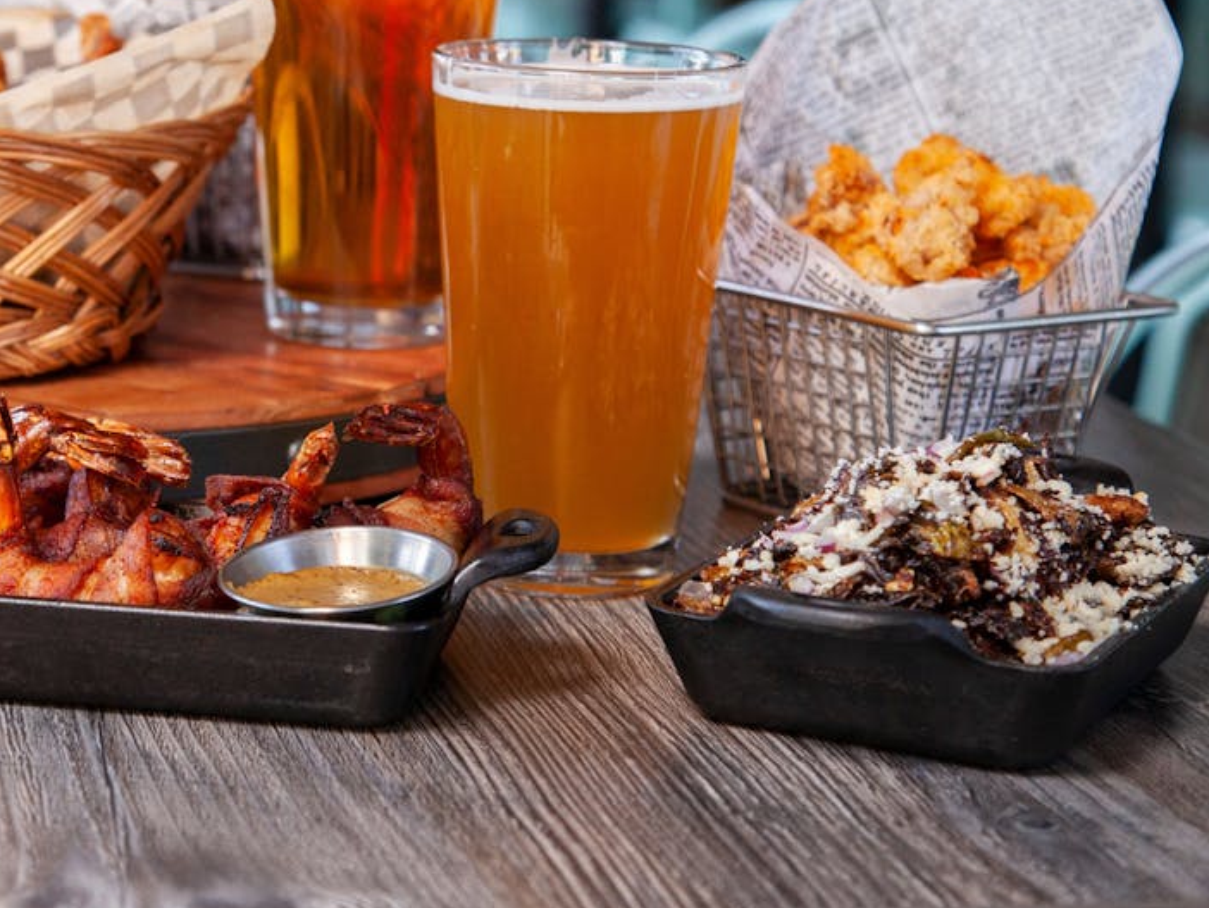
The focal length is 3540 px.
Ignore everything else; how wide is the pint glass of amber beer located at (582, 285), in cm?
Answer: 7.3 centimetres
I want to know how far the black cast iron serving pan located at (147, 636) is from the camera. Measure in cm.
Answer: 89.4 centimetres
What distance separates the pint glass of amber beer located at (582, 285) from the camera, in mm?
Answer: 964 millimetres
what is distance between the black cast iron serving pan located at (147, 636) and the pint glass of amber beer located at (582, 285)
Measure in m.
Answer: 0.163 metres
